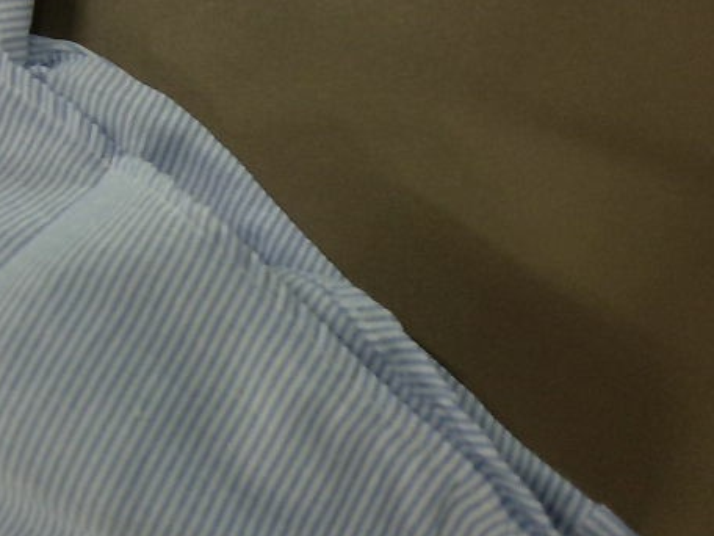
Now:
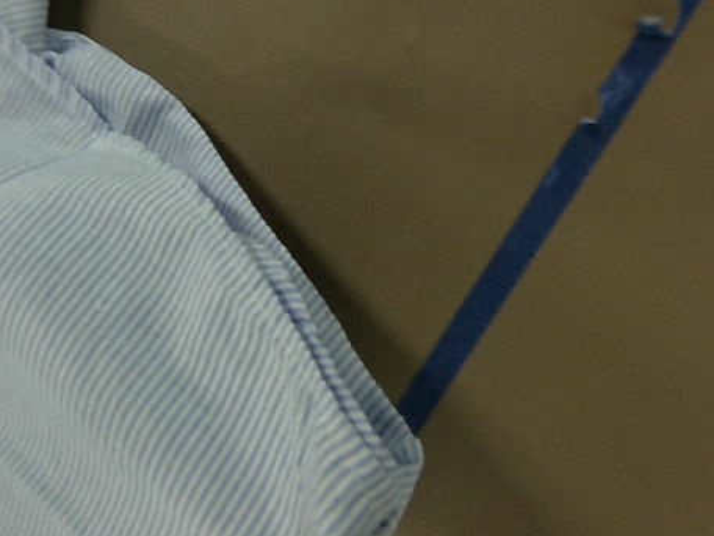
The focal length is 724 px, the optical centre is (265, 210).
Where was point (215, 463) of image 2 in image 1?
out of view
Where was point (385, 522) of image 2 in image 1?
out of view
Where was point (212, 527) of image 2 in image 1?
out of view
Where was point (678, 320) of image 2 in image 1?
out of view
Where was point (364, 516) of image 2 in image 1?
out of view
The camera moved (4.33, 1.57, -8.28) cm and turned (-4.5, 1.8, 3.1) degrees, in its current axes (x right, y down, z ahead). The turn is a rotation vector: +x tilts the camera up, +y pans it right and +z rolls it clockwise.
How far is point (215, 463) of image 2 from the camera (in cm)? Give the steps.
Match in image 1: out of view, so can't triangulate
Estimated depth ≈ 20.0 cm
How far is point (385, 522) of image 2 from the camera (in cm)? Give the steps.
Match in image 1: out of view, so can't triangulate
Estimated depth ≈ 16.7 cm
